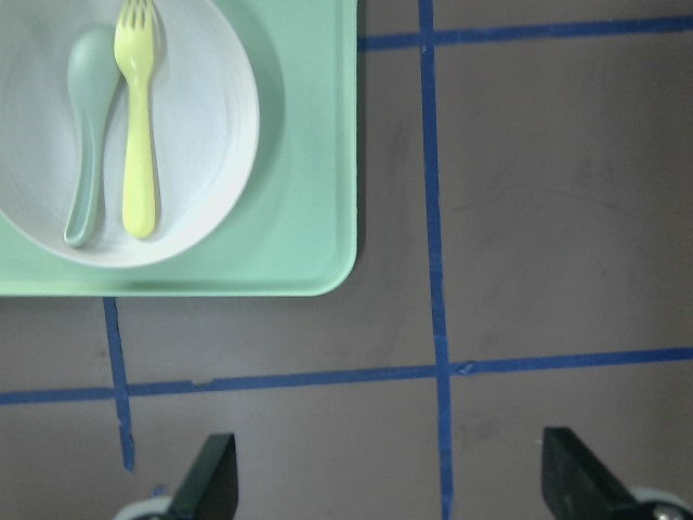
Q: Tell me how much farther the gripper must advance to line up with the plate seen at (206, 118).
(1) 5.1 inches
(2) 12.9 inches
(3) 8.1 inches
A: 3
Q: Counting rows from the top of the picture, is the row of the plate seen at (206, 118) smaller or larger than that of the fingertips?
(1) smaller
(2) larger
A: 1
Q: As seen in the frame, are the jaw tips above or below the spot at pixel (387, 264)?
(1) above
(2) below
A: 2
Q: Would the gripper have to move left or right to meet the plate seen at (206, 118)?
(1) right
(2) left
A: 2
